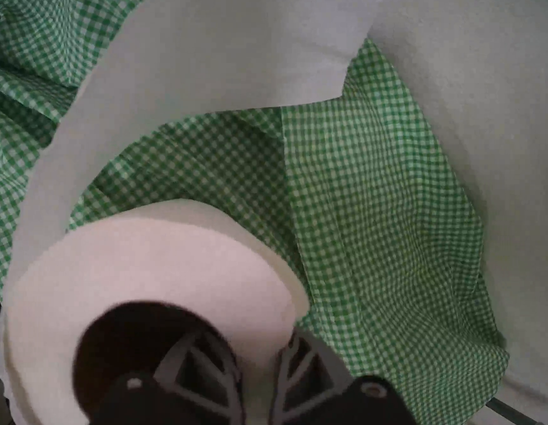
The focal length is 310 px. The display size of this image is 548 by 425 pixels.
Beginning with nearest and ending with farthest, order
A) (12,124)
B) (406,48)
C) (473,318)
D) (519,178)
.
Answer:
(12,124) → (519,178) → (406,48) → (473,318)

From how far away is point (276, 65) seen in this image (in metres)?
0.170

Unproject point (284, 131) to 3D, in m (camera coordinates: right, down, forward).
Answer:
(0.007, -0.051, 0.193)

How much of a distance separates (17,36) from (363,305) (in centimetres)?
31.0

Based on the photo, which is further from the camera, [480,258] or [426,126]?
[480,258]

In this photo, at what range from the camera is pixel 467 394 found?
0.254 meters

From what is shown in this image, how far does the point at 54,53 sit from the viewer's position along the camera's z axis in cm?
18.7

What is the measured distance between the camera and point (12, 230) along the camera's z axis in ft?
0.504

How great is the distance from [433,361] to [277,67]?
246 millimetres

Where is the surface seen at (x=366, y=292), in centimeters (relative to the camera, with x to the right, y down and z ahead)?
(6.8, 5.7, 22.1)

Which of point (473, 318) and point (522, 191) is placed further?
point (473, 318)

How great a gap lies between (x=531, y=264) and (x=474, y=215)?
0.214 ft

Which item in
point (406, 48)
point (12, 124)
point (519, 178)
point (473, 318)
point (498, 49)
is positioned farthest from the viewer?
point (473, 318)

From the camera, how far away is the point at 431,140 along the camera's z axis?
0.773ft

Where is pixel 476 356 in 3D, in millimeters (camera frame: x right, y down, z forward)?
(183, 126, 253)

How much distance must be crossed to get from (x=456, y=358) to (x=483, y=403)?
79mm

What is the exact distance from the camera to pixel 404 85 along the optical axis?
0.230 metres

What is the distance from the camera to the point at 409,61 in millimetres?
266

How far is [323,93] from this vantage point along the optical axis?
0.189 meters

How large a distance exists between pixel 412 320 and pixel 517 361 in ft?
0.564

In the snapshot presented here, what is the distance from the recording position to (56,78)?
0.610 ft

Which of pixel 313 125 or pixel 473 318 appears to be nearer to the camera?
pixel 313 125

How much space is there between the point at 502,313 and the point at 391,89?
24.6 cm
